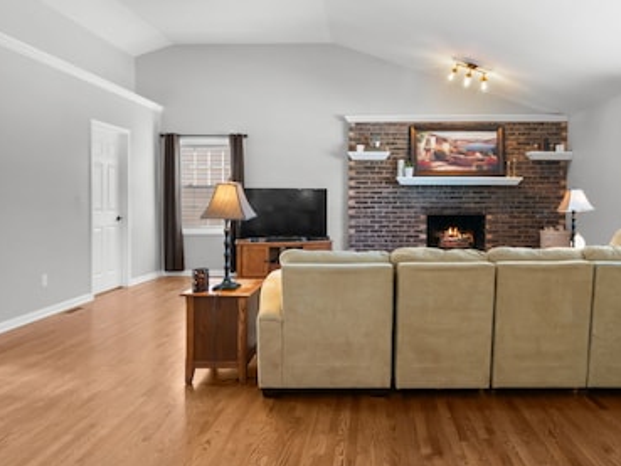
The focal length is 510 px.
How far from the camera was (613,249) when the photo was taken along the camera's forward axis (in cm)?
282

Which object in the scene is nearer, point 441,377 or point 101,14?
point 441,377

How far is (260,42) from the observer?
7.37 metres

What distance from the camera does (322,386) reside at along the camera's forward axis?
9.79ft

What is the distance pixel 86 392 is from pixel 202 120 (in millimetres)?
5015

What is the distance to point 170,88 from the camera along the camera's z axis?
761cm

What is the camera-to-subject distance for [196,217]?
25.4 ft

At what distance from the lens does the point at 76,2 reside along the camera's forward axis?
18.5ft

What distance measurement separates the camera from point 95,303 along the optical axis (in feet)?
19.5

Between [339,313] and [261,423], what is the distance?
678 mm

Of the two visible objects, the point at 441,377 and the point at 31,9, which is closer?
the point at 441,377

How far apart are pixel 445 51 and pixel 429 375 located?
439 centimetres

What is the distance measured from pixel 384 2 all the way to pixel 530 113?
307cm

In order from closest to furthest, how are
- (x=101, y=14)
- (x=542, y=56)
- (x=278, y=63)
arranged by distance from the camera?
(x=542, y=56) → (x=101, y=14) → (x=278, y=63)

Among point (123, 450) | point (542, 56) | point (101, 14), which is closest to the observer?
point (123, 450)

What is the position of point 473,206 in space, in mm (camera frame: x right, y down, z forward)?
(2359, -389, 7028)

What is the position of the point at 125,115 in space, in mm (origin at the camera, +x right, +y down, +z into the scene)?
(-2298, -1514, 6747)

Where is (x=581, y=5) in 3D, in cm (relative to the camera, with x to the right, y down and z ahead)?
(216, -181, 367)

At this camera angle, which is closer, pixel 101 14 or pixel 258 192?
pixel 101 14

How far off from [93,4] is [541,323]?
18.5 feet

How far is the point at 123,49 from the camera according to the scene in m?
7.19

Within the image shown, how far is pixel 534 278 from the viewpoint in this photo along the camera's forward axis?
2760 mm

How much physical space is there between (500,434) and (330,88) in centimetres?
582
